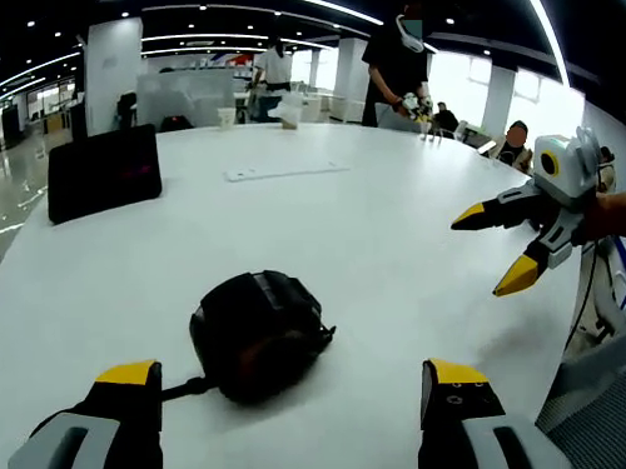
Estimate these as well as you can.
Question: Identify the one closer to the camera: the point at (252, 214) or the point at (347, 108).
Answer: The point at (252, 214)

Question: How much further from the camera does the point at (353, 95) appear to be than the point at (468, 188)?
Answer: 4807 mm

Question: Can you tell how far the point at (425, 332) is from the camera?
Answer: 243 mm

Question: Calculate the distance from the point at (425, 332) to the point at (108, 327).
Answer: 321 mm

Question: From this vantage point, how far off is the point at (108, 327)?
Answer: 190 mm

Question: distance camera the point at (333, 339)
Answer: 229 mm

